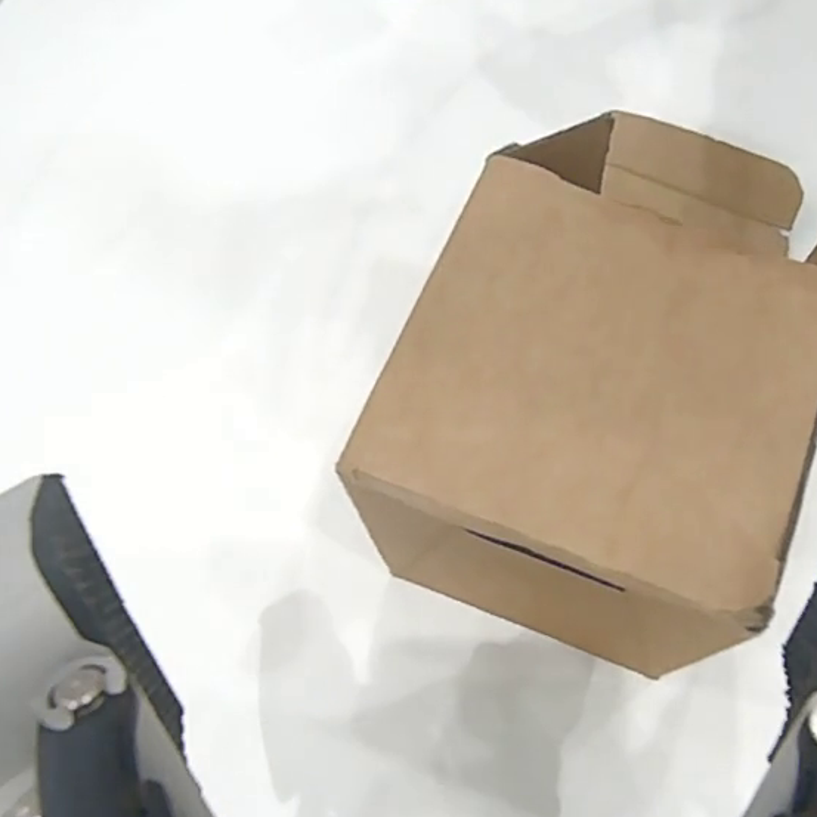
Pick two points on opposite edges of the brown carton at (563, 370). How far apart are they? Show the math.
Physical span ≈ 8.0 cm
Edges: (406, 320), (813, 450)
Span in pixels = sqrt((813 - 406)^2 + (450 - 320)^2) = 427 px
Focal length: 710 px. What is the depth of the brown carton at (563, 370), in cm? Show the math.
Distance from the camera = focal length * physical span / span in pixels = 710 * 8.0 / 427 = 13.3 cm
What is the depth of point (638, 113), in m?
0.260
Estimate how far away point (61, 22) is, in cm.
27.8
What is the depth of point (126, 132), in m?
0.258
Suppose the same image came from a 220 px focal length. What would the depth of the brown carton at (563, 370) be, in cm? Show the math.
Distance from the camera = focal length * physical span / span in pixels = 220 * 8.0 / 427 = 4.1 cm
